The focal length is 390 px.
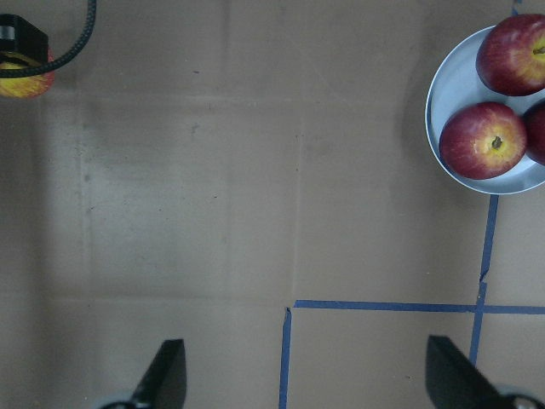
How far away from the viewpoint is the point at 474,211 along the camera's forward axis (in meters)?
0.47

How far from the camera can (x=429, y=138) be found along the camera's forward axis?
1.433ft

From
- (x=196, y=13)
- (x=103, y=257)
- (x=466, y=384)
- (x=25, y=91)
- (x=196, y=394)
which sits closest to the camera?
(x=466, y=384)

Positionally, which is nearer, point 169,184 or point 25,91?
point 25,91

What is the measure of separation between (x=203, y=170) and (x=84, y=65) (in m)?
0.17

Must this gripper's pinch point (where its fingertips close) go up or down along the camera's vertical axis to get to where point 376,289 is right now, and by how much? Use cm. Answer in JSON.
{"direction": "down", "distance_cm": 4.8}

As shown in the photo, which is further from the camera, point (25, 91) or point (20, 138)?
point (20, 138)

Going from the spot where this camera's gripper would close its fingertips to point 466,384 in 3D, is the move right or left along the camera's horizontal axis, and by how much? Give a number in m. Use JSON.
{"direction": "right", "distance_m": 0.044}

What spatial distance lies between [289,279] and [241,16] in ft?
1.01

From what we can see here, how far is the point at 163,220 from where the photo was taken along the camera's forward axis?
1.530 feet

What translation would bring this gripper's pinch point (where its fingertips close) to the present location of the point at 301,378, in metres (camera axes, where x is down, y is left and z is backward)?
(0.166, -0.020, -0.344)

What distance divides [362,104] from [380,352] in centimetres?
30.8

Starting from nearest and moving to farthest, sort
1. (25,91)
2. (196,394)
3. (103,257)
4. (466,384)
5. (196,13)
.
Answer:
(466,384), (25,91), (196,13), (103,257), (196,394)

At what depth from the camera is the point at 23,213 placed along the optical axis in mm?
462

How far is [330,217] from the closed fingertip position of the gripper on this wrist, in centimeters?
31.7

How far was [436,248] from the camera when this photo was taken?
47.7 centimetres

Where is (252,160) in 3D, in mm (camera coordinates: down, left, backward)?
(-48, 29, -457)

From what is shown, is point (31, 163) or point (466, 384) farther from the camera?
point (31, 163)

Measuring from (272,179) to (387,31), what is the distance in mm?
209

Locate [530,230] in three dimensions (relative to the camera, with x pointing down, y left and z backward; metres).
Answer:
(0.035, -0.307, -0.475)

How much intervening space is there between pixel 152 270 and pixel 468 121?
0.39 metres

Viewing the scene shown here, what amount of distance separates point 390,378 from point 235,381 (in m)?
0.20

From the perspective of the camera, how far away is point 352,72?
1.451ft

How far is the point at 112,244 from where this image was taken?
0.47 m

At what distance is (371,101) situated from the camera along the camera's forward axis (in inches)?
17.63

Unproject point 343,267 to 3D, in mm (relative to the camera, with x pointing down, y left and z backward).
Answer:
(81, -80, -480)

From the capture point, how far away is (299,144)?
0.46 meters
